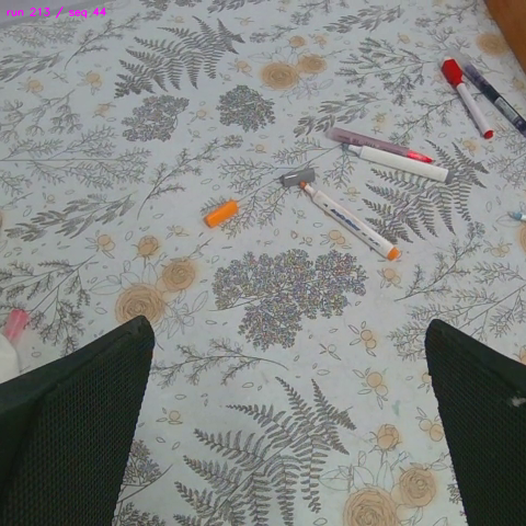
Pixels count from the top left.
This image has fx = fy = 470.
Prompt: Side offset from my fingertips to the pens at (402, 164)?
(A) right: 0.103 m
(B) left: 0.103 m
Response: A

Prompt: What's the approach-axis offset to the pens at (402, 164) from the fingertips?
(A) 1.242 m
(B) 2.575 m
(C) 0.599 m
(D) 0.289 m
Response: D

